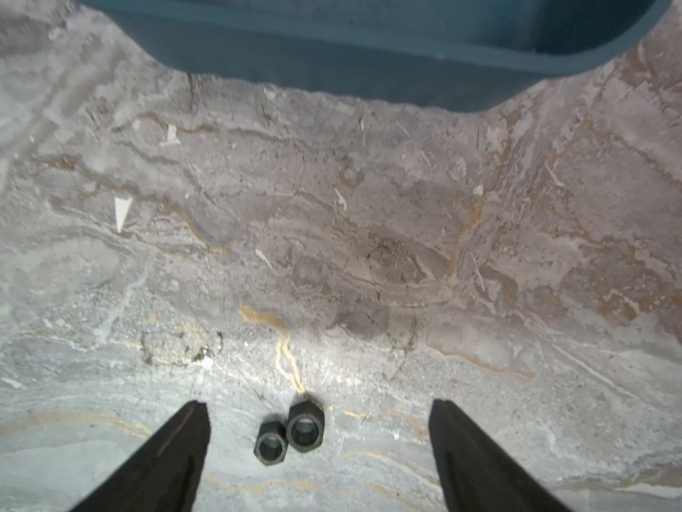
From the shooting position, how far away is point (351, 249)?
0.169m

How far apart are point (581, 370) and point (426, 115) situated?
172mm

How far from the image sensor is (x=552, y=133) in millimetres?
177

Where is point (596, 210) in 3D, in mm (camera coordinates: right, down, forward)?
(152, -25, 182)

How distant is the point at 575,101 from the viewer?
0.583 feet

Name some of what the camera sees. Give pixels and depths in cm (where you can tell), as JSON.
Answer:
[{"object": "grey marble-patterned desktop", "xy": [327, 222], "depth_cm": 16.7}, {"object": "dark teal-blue plastic storage box", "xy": [371, 53]}]

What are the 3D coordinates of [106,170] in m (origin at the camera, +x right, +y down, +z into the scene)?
(-0.134, -0.045, 0.153)

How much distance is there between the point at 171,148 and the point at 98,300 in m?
0.092

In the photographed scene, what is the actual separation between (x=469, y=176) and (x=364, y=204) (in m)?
0.064

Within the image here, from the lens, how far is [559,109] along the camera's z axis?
17.7 cm

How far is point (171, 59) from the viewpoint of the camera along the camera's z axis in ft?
0.447

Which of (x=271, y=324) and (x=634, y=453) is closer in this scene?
(x=271, y=324)

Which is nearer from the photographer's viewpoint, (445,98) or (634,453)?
(445,98)

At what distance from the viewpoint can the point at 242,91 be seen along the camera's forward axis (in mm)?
160

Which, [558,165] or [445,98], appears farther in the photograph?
[558,165]

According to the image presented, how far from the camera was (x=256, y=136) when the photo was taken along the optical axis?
0.161 m

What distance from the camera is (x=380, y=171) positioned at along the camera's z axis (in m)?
0.168

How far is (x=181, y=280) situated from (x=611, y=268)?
0.256 metres
